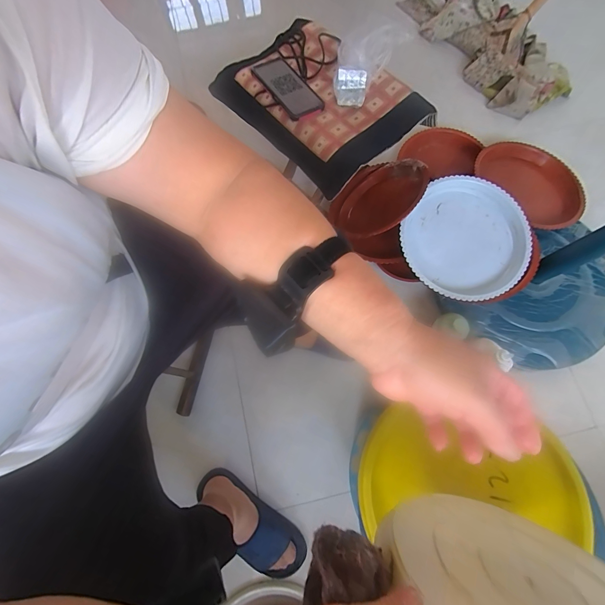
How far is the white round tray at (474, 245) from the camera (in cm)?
71.0
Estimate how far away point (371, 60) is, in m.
0.576
